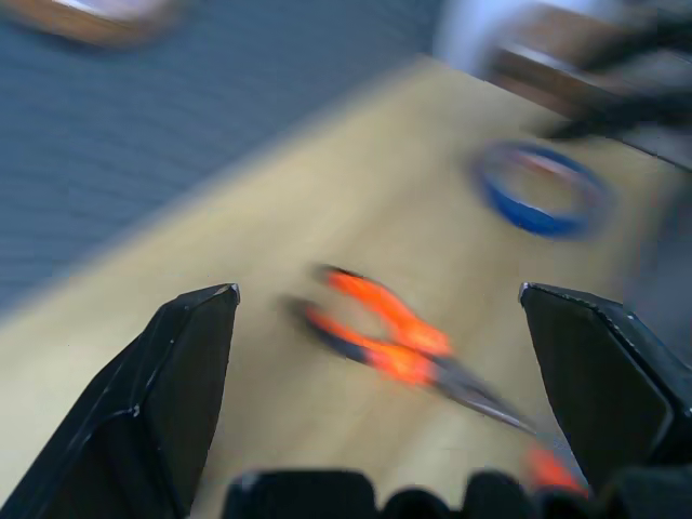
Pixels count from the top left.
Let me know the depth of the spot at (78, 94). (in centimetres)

21.2

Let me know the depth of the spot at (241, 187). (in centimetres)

33.2

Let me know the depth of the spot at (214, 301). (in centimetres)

8.8

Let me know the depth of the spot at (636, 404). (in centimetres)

6.5

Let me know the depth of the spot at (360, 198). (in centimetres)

34.6

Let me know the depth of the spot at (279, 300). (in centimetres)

27.7

